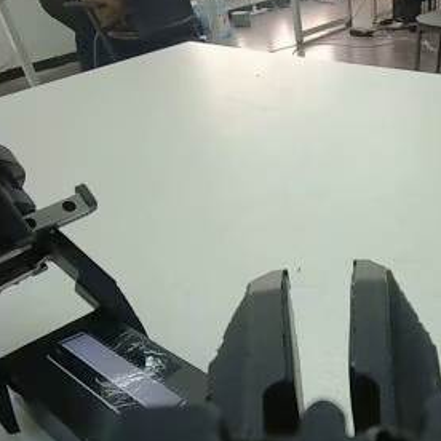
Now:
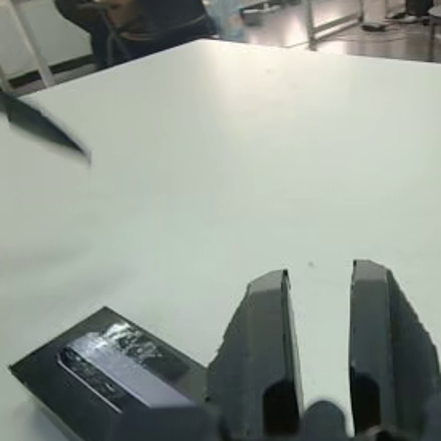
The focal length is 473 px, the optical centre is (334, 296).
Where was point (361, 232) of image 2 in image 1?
[349, 237]
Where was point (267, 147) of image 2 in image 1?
[256, 151]
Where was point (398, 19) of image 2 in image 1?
[386, 25]
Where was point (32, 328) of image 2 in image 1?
[19, 328]
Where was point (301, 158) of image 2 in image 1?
[289, 163]
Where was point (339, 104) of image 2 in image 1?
[328, 110]
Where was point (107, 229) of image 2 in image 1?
[95, 230]
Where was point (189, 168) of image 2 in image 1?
[177, 170]
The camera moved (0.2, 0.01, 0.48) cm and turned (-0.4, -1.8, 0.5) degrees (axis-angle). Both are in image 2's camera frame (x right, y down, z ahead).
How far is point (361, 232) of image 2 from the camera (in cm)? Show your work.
Match in image 1: (349, 237)
Lens distortion: small
With the camera's turn undone = (349, 237) rotated by (0.4, 1.8, -0.5) degrees = (363, 233)
Parallax in x = 363 - 361 = 2 px, too small to triangulate
Depth ~ 33.3 cm
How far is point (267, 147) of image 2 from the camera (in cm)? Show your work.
Match in image 1: (256, 151)
Lens distortion: small
With the camera's turn undone = (256, 151) rotated by (0.4, 1.8, -0.5) degrees = (270, 149)
Parallax in x = 270 - 267 = 3 px, too small to triangulate
Depth ~ 47.5 cm
